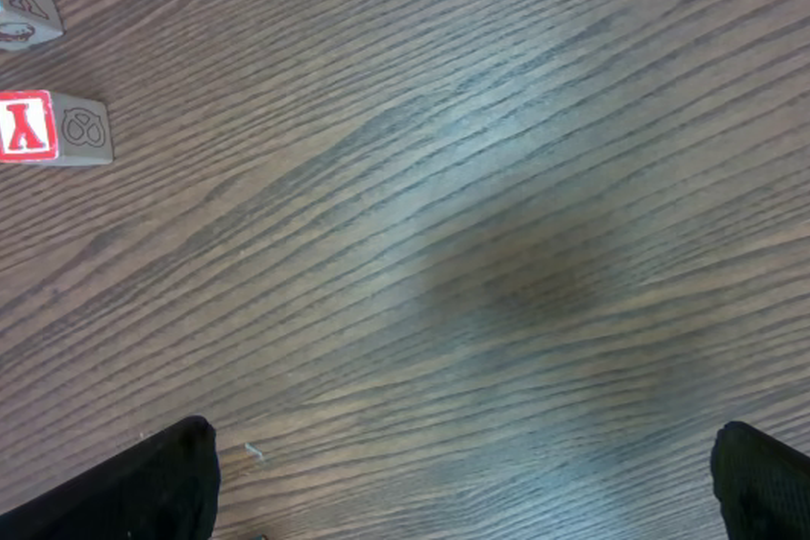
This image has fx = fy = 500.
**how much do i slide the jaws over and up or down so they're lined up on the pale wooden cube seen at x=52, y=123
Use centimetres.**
left 18.7, up 3.8

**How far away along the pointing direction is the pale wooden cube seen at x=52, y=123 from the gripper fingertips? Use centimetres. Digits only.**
14.8

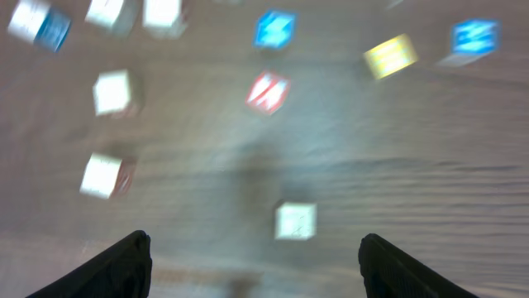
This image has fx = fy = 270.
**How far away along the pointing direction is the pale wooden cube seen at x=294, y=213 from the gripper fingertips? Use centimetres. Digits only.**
12.7

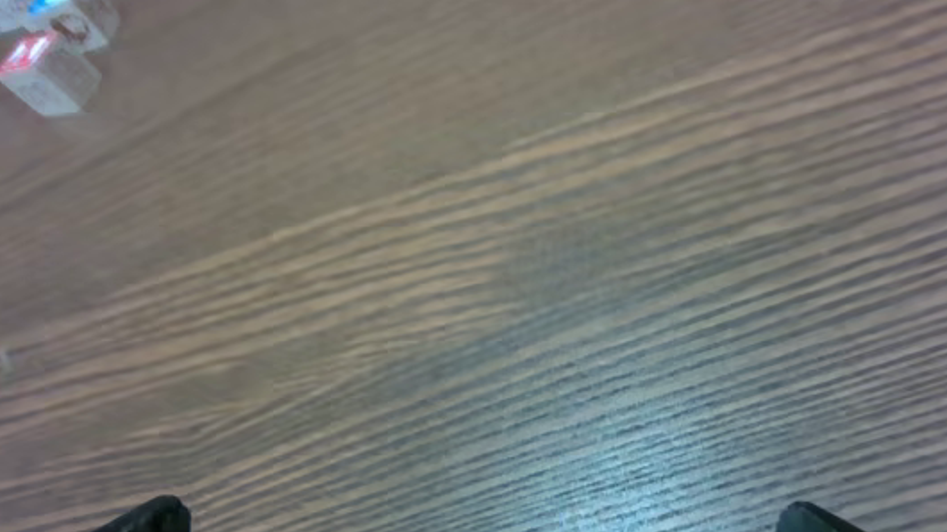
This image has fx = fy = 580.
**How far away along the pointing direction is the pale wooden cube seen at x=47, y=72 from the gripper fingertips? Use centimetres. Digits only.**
25.6

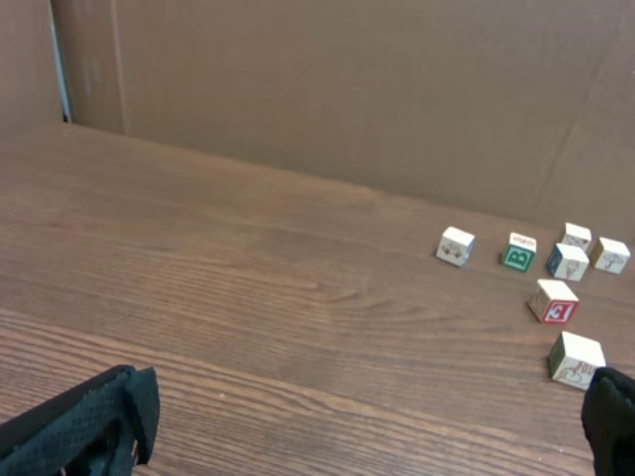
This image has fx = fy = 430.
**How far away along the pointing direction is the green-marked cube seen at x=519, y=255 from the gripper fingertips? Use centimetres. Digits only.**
35.1

